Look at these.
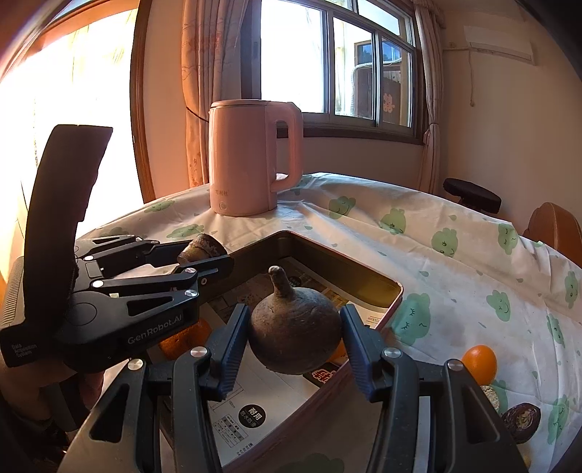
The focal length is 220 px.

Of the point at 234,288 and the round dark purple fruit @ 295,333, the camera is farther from the point at 234,288.
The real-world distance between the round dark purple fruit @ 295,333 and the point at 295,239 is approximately 16.2 centimeters.
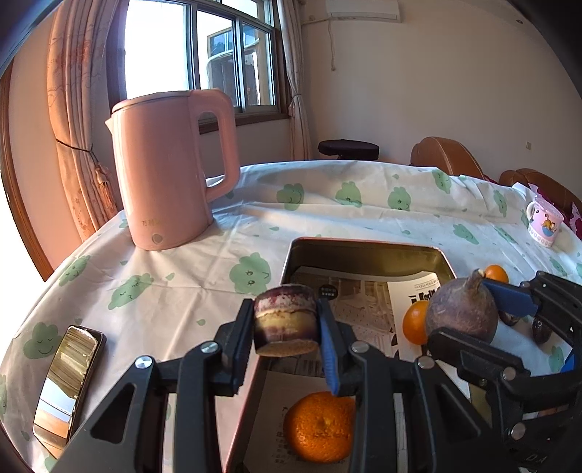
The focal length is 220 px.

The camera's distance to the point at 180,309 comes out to 19.2 centimeters.
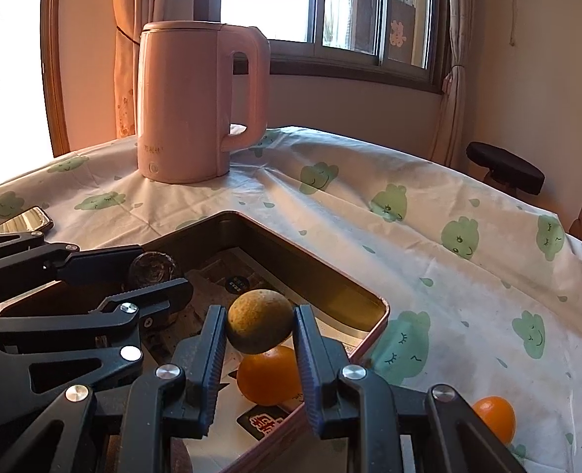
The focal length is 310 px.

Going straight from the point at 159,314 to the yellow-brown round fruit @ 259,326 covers 5.2 centimeters.
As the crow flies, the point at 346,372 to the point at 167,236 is 16.3 centimeters.
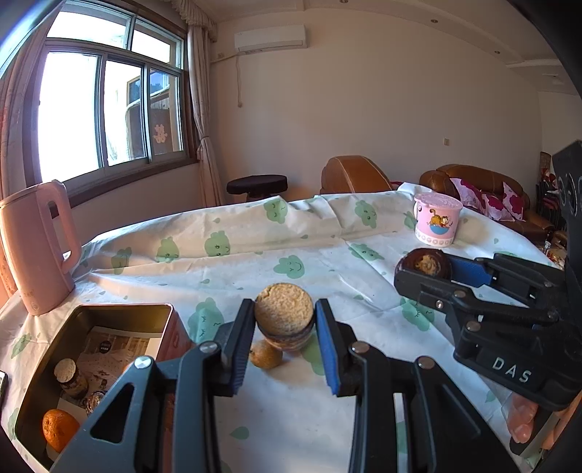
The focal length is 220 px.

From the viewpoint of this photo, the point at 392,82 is 175.2 centimeters away.
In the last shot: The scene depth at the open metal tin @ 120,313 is 18.4 centimeters.
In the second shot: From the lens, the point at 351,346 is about 7.7 centimeters away.
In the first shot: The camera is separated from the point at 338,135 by 128.0 centimeters.
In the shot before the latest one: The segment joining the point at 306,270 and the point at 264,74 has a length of 24.8 centimeters.
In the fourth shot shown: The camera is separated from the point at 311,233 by 38.3 centimeters.
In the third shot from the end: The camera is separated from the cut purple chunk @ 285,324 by 9.3 centimeters.
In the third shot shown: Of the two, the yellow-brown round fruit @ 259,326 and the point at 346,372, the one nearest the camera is the point at 346,372.
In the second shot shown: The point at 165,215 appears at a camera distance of 26.3 centimeters.
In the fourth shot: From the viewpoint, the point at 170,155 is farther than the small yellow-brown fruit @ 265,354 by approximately 154.7 centimeters.
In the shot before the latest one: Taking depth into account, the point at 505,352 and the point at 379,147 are 28.8 centimeters apart.
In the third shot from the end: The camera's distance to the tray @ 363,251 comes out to 20.1 centimeters.
